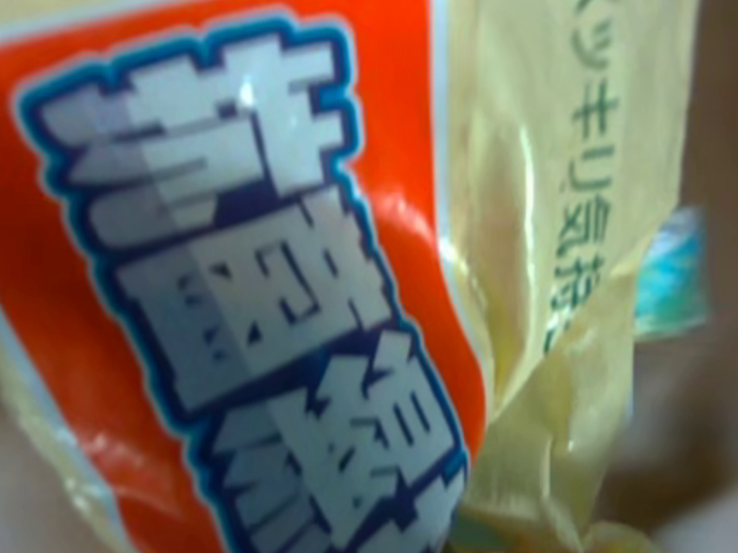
> Depth of the spot at pixel column 711, row 43 from the viewer?
A) 16 in
B) 24 in
C) 50 in
D) 34 in
A) 16 in
> Need depth of the spot at pixel column 695, row 347 from the camera.
A) 27 in
B) 17 in
C) 11 in
B) 17 in
> Give me the direct distance from the spot at pixel column 711, row 43 to the spot at pixel column 707, row 546.
A) 15 in
B) 27 in
A) 15 in
